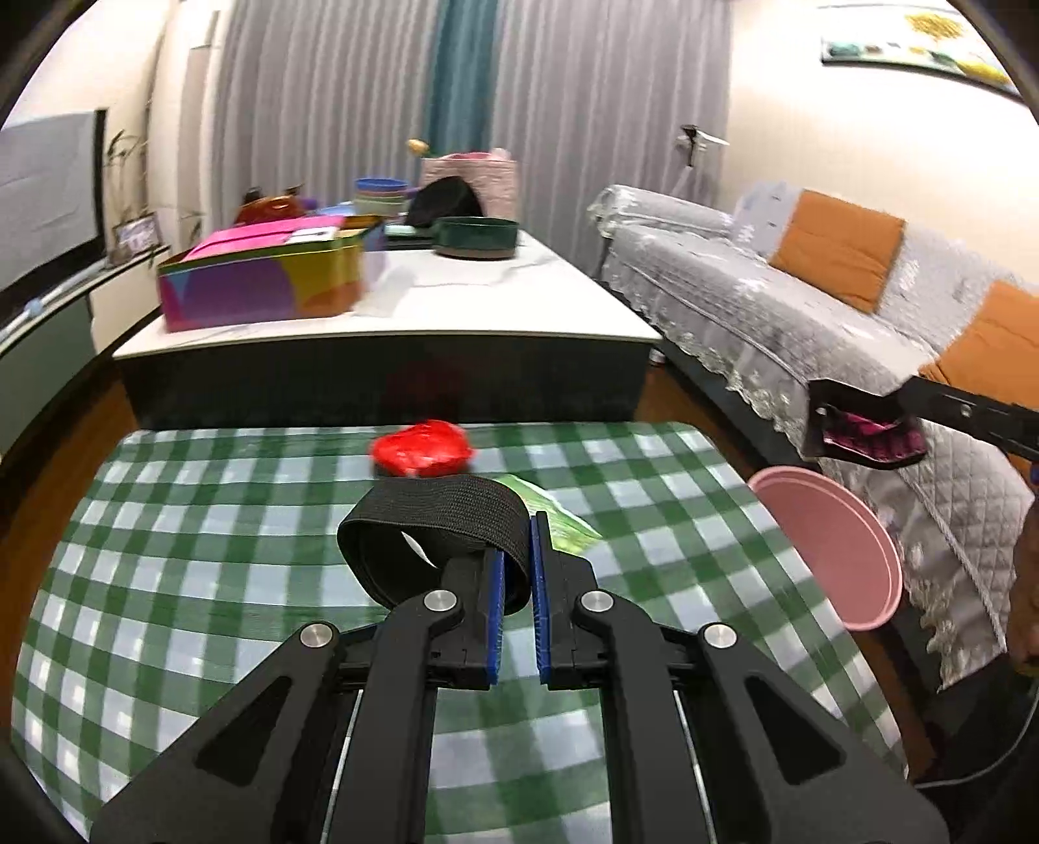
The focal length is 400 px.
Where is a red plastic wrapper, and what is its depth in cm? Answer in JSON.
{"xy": [427, 449], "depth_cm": 30.7}
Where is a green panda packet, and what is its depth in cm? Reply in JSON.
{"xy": [571, 534], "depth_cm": 28.2}
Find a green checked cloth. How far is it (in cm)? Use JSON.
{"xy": [196, 552], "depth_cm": 21.5}
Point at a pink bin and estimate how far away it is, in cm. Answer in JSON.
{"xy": [838, 537], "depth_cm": 40.2}
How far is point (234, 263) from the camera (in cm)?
27.8
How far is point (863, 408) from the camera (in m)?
0.146
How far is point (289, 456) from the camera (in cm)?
31.8
